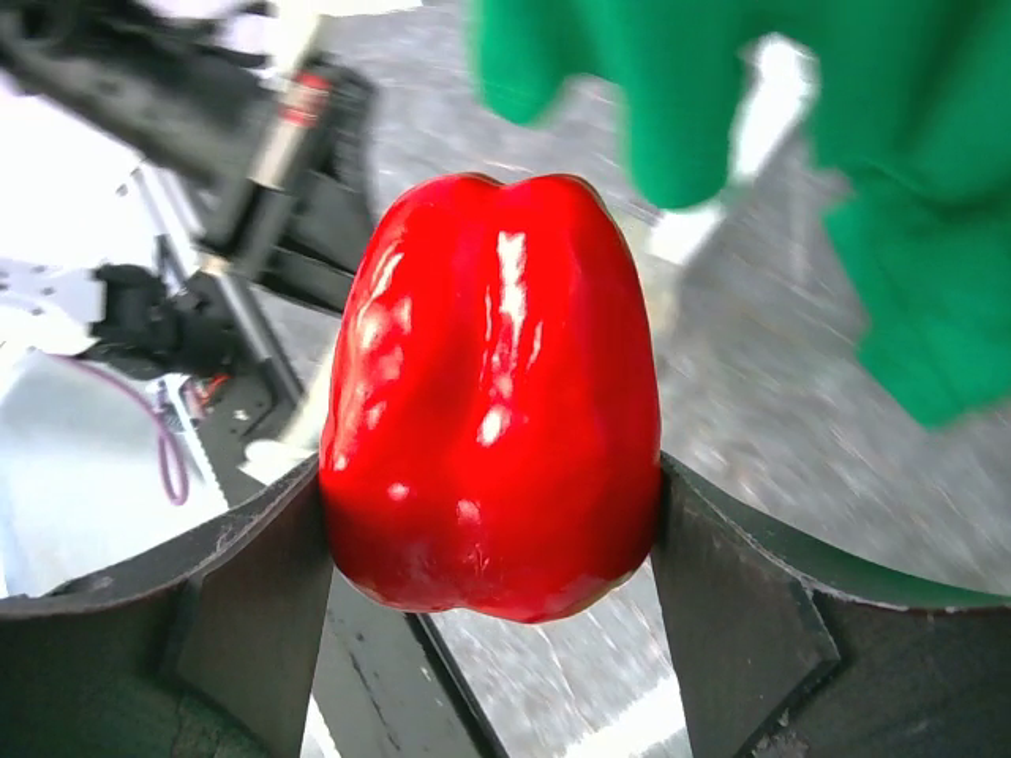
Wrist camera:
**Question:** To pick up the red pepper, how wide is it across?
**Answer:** 0.065 meters.

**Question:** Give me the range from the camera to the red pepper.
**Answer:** 0.113 meters.

